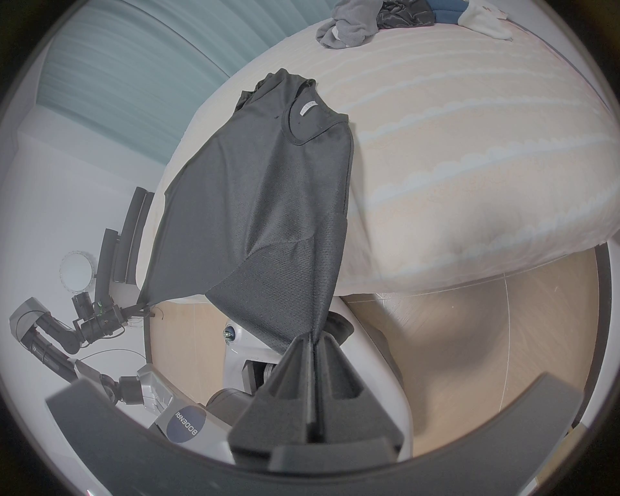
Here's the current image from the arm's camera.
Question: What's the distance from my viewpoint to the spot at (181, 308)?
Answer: Approx. 44.4 in.

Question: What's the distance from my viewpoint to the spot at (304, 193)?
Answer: Approx. 6.4 in.

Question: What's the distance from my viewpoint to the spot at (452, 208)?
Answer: Approx. 4.2 in.

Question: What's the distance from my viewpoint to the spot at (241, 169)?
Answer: Approx. 9.5 in.

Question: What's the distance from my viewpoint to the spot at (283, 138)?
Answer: Approx. 7.9 in.

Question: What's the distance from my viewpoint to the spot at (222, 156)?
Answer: Approx. 11.6 in.

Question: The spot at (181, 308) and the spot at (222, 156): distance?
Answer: Approx. 54.5 in.

